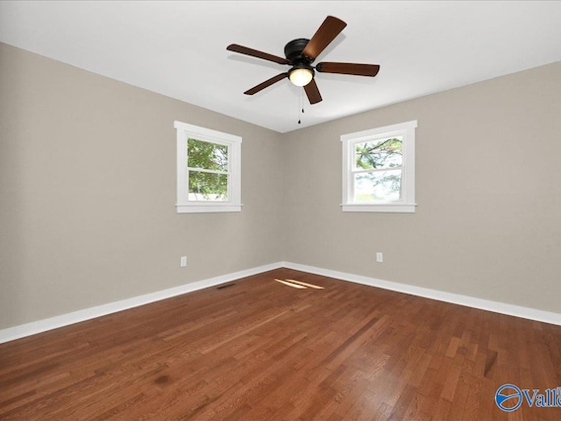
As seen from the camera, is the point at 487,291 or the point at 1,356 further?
the point at 487,291

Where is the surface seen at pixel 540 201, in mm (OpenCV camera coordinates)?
(2632, -94, 2736)

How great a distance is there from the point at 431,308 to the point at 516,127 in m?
2.14

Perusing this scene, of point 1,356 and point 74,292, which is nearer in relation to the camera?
point 1,356

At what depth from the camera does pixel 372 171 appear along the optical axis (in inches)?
158

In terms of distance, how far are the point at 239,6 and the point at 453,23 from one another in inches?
65.9

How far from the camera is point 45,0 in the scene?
1923 millimetres

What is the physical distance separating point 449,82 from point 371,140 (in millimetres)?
1199

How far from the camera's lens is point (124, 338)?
7.88 ft

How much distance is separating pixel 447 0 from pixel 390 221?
2.53 m

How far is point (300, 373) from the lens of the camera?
6.22 feet

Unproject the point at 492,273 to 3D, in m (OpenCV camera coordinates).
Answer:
(2.35, 0.70, 3.00)

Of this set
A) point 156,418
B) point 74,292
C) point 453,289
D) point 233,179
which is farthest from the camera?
point 233,179

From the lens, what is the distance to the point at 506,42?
2376mm

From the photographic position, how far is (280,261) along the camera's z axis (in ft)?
16.9

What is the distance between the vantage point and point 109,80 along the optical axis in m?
2.98

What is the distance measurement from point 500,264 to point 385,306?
1.31m

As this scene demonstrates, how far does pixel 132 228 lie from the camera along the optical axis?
316 cm

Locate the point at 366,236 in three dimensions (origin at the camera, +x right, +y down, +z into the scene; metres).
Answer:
(1.29, 0.39, 4.04)

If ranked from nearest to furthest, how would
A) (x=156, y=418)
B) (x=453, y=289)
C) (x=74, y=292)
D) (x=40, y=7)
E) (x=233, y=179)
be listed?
1. (x=156, y=418)
2. (x=40, y=7)
3. (x=74, y=292)
4. (x=453, y=289)
5. (x=233, y=179)

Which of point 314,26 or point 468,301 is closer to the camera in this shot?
point 314,26

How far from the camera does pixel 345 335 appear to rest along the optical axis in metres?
2.43

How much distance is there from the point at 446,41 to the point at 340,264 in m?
3.10
